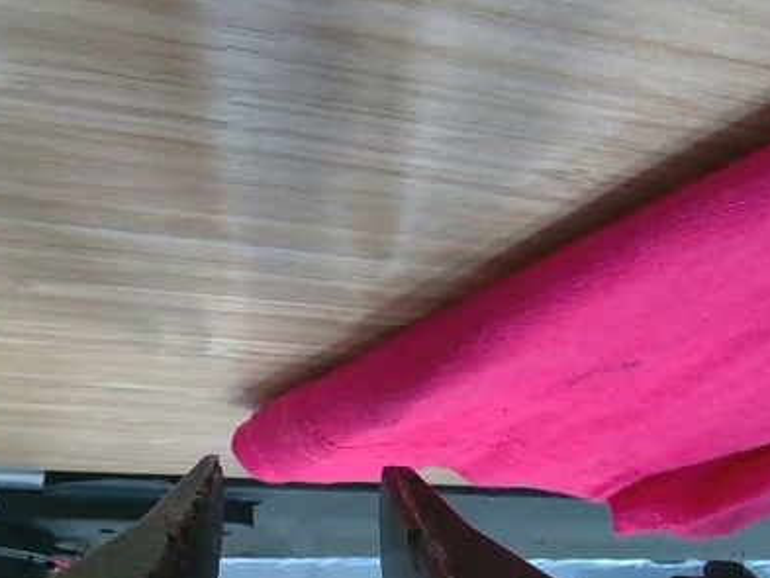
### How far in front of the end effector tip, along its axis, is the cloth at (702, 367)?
0.024 m

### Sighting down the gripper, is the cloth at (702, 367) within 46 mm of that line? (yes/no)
no

